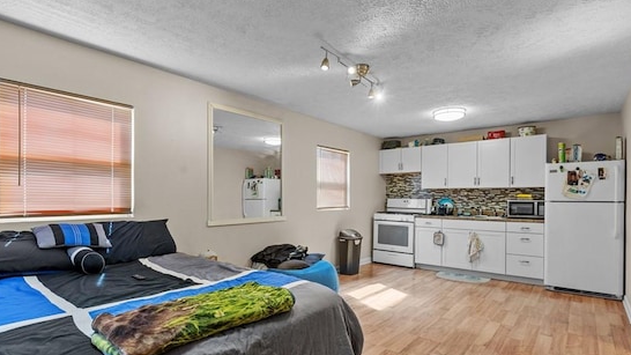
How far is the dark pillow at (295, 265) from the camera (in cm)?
370.7
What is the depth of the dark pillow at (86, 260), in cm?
219.3
